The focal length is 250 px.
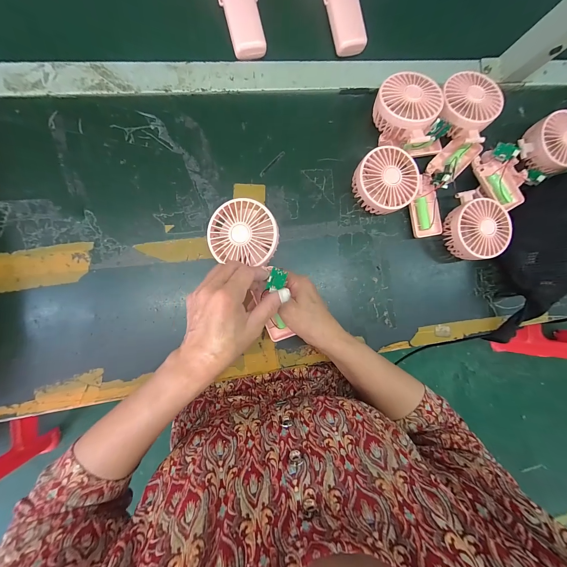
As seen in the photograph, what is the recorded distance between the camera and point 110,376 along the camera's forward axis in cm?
32.1

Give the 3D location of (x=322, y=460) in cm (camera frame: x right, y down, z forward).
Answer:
(3.4, 15.3, 21.3)

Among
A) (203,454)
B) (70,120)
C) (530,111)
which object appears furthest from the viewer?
(530,111)

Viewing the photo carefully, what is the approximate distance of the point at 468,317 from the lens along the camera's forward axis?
0.404 m

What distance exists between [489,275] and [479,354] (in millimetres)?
1182

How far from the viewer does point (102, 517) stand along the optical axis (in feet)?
0.726

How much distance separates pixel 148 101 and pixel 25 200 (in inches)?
8.02

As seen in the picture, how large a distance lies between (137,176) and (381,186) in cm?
33.0

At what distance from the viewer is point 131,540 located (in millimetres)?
185

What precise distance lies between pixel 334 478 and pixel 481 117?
19.00 inches

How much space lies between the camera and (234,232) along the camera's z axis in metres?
0.297

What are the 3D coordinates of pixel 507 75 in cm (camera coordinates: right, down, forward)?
(35.9, -33.4, 39.5)

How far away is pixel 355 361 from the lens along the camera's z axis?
0.283 metres

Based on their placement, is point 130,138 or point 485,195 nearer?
point 130,138

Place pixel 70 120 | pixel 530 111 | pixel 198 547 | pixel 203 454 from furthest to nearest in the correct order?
1. pixel 530 111
2. pixel 70 120
3. pixel 203 454
4. pixel 198 547

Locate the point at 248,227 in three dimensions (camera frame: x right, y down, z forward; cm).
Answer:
(-4.3, -6.7, 29.6)

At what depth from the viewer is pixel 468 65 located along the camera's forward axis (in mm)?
397

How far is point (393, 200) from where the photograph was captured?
1.112ft

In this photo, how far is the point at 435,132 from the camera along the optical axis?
1.127 ft

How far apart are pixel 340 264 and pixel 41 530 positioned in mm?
401

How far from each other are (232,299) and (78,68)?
373mm

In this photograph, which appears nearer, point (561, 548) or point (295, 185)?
point (561, 548)

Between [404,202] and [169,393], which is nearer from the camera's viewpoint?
[169,393]
